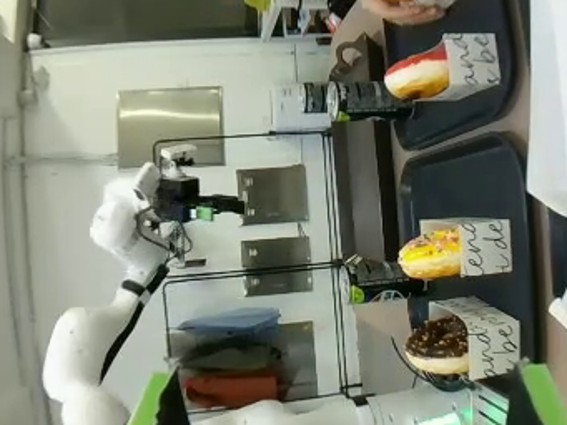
distance from camera to point (77, 90) in m? -> 3.6
Point (315, 226): more than 2 m from the lens or not? -> yes
Need depth of point (280, 336) from the camera. Measure in m. -> 3.7
Depth-wise, point (534, 264) or point (183, 9): which comes first? -> point (534, 264)
In the actual world, point (183, 9) is how far from point (80, 141) in m? -> 1.1
What's the depth of point (80, 141) in this frame in m? -> 3.6
Looking at this photo, what's the depth of point (288, 186) in m? -> 3.7
